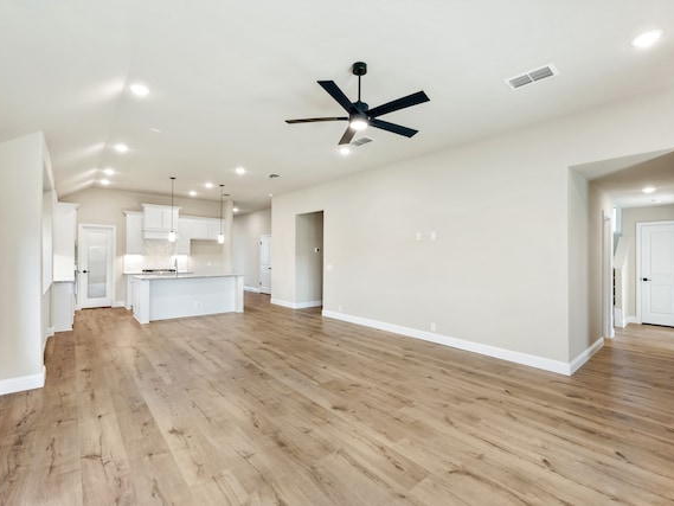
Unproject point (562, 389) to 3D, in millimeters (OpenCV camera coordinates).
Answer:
(2308, 1395, 3363)

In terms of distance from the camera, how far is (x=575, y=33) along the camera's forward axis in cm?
236

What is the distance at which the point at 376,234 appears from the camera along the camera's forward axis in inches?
243

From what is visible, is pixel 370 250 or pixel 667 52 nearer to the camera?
pixel 667 52

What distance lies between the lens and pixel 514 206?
13.8 feet

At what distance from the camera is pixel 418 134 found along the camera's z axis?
440cm

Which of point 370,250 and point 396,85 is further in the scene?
point 370,250

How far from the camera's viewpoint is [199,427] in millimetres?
2688

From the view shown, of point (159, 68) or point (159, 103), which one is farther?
point (159, 103)

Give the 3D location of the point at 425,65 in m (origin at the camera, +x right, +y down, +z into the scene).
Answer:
(0.76, -1.58, 2.82)

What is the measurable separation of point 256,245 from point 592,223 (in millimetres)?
9818

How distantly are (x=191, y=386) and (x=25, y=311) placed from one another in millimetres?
1826

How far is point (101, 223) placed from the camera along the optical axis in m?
8.49

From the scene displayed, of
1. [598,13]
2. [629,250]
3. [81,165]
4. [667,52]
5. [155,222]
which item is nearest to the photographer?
[598,13]

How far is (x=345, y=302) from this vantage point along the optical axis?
6865 mm

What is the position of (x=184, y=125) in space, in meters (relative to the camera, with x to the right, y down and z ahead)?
(-1.88, -1.58, 4.21)

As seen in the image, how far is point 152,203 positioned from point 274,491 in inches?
356

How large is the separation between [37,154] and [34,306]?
155 centimetres

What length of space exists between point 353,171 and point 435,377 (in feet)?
13.4

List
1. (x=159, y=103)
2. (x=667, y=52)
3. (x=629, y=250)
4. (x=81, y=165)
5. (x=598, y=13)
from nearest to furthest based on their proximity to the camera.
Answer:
(x=598, y=13), (x=667, y=52), (x=159, y=103), (x=81, y=165), (x=629, y=250)

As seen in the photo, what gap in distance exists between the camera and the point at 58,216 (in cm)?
705

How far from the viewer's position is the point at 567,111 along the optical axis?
363cm

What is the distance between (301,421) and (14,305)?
3109 mm
